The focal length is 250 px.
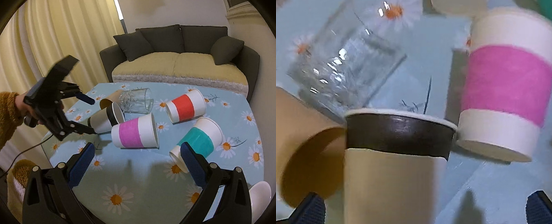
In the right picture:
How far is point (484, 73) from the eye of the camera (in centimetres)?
15.2

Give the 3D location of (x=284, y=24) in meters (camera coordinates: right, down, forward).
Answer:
(-0.160, -0.109, 0.272)

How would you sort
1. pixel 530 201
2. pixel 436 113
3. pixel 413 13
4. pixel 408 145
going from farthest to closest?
pixel 413 13
pixel 436 113
pixel 408 145
pixel 530 201

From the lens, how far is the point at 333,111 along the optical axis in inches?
7.03

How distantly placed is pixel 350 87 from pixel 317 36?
0.155 ft

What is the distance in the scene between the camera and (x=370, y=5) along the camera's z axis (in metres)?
0.26

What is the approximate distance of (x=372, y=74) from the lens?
21.8 cm

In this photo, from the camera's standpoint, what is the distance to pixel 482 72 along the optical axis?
0.504 ft

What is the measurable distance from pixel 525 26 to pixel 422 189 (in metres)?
0.12

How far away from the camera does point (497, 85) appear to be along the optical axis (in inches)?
5.69

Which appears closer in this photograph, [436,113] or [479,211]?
[479,211]

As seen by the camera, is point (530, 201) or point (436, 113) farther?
point (436, 113)

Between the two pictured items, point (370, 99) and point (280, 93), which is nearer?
point (280, 93)

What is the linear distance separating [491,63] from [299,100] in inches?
5.44

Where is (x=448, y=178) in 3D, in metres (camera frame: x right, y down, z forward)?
(0.026, 0.050, 0.186)

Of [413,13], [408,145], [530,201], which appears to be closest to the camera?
[530,201]

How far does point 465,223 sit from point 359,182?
0.294 feet

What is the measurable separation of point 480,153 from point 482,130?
4.1cm

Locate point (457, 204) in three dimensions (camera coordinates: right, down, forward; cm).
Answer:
(3.2, 6.9, 17.7)

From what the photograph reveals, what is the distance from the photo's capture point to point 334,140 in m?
0.19

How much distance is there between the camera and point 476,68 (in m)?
0.16

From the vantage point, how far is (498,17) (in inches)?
6.12

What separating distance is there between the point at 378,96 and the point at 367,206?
0.11 m
